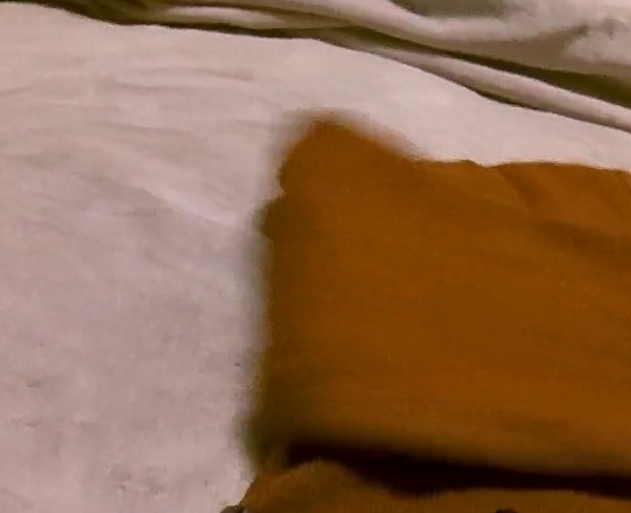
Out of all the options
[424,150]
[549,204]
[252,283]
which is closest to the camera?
[252,283]

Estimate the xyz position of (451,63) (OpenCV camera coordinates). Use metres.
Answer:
(0.106, -0.158, 0.502)

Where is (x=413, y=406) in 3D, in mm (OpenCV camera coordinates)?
(26, 40, 171)

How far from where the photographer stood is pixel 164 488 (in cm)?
17.4

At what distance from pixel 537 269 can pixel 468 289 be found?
3.1 centimetres

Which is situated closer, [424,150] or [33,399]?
[33,399]

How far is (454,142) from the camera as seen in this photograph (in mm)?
400

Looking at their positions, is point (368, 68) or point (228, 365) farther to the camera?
point (368, 68)

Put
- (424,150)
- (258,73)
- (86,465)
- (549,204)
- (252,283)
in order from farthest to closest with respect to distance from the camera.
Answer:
(258,73), (424,150), (549,204), (252,283), (86,465)

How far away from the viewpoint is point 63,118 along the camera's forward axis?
1.178 feet

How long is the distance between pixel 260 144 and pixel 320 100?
0.081 metres

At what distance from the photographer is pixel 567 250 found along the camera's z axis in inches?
9.17

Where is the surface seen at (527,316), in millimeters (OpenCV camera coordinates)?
(69, 19, 204)

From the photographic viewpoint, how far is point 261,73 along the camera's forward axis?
17.62 inches

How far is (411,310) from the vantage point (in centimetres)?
20.2

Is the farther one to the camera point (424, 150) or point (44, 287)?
point (424, 150)

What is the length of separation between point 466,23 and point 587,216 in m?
0.264

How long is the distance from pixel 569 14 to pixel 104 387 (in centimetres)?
46.0

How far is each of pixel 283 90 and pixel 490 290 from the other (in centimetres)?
25.8

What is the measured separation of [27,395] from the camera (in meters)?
0.194

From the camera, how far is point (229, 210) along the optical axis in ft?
0.977

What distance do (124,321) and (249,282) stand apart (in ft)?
0.173

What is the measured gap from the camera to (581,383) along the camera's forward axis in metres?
0.183
